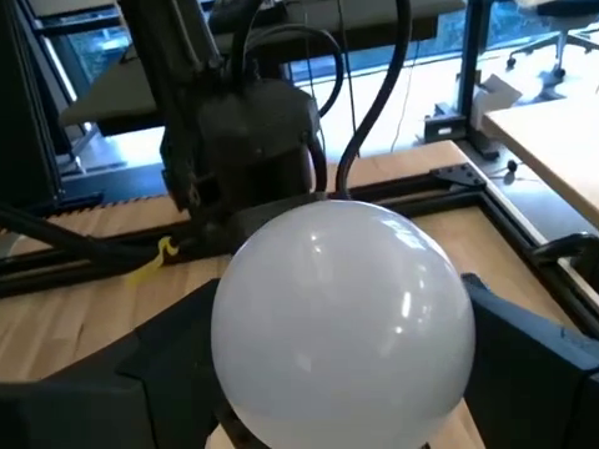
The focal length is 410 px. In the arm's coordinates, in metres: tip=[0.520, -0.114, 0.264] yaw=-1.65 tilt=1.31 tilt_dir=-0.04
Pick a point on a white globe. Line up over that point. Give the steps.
White globe: at (342, 329)
Where the gripper would land: (337, 293)
Offset right in the picture ≈ 0.000 m
Offset up in the picture ≈ -0.030 m
Picture right, in the arm's axes = (cos(yaw), sin(yaw)) = (cos(-1.65), sin(-1.65)) = (-0.079, -0.997)
Picture up, in the arm's axes = (-sin(yaw), cos(yaw)) = (0.997, -0.079)
Move = offset right × picture right + offset up × picture up = 0.000 × (-0.079, -0.997) + (-0.030) × (0.997, -0.079) = (-0.030, 0.002) m
New position = tip + move = (0.520, -0.114) + (-0.030, 0.002) = (0.490, -0.112) m
Distance to move = √((-0.030)² + 0.002²) = 0.030 m
Lined up before the move (within 0.02 m)? 0.030 ≥ 0.02, so no
